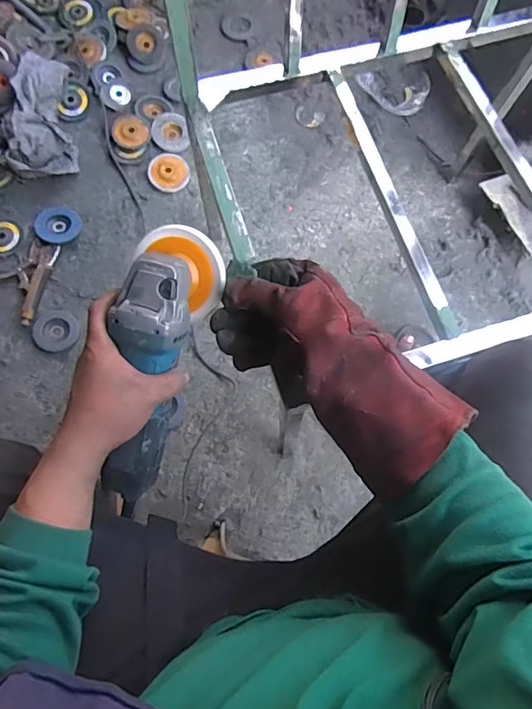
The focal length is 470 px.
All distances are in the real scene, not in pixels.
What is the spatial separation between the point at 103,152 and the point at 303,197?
483 mm

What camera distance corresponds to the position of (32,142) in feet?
3.382

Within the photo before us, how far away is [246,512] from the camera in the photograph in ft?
3.081

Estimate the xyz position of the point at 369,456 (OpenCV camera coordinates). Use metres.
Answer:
(0.084, 0.083, 0.383)

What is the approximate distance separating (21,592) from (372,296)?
2.944 ft

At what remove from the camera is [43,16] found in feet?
3.850

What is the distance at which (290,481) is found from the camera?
958mm

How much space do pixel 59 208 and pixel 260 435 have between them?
2.214ft

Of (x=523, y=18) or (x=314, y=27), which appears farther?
(x=314, y=27)

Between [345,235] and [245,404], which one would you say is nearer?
[245,404]

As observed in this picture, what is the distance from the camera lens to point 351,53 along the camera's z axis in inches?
27.40

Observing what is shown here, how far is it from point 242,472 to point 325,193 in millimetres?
679

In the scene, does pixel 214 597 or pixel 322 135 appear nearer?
pixel 214 597

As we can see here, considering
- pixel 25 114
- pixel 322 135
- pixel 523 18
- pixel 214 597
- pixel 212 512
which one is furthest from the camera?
pixel 322 135

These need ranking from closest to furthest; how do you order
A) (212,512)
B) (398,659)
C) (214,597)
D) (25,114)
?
1. (398,659)
2. (214,597)
3. (212,512)
4. (25,114)

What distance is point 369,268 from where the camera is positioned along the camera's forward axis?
3.575 feet

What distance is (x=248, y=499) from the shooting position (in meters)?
0.945

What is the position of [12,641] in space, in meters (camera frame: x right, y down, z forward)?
(-0.185, 0.209, 0.344)

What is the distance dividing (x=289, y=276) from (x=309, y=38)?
3.693ft

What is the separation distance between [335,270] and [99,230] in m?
0.549

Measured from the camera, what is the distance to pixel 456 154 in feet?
3.762

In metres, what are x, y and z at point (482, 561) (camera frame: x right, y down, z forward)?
(0.143, 0.137, 0.312)

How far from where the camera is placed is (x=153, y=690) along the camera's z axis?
337 millimetres
